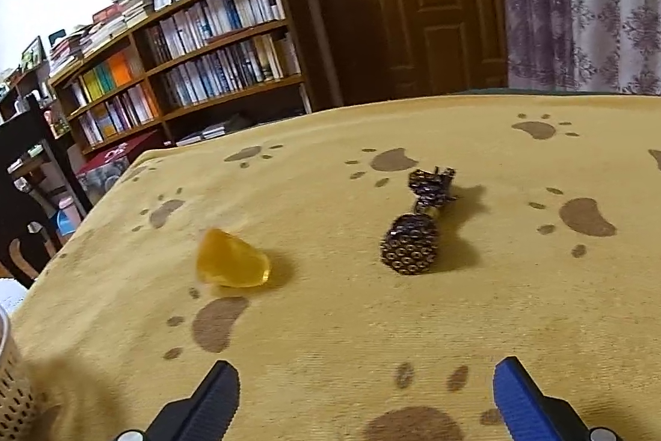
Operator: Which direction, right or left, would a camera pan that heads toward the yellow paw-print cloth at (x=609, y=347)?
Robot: right
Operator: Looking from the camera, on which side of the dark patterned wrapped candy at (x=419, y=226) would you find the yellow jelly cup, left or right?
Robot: left
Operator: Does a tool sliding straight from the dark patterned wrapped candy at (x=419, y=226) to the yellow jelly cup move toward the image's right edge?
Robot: no
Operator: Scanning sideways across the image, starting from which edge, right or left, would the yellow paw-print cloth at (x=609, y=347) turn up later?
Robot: left
